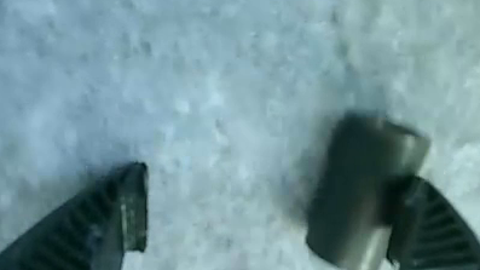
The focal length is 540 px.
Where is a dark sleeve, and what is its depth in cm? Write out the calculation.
Position in the image: (364, 194)
Endpoints: (333, 264), (388, 119)
Apparent span = √((388 − 333)² + (264 − 119)²) = 155 px
Real span ≈ 3.5 cm
Depth = focal length × real span / apparent span = 540 × 3.5 / 155 = 12.2 cm
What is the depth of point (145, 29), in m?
0.11
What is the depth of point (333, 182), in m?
0.13
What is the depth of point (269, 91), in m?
0.12
